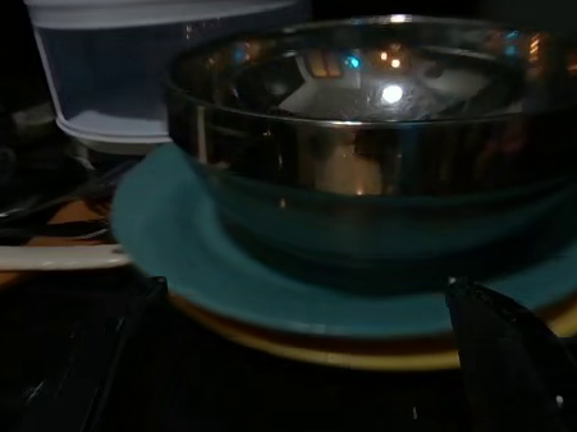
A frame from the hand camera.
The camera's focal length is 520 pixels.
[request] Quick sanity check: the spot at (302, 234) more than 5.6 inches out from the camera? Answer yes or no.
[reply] Yes.
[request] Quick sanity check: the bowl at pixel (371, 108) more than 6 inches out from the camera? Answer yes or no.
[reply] Yes.
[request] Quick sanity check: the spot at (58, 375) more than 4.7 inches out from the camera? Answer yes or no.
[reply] No.
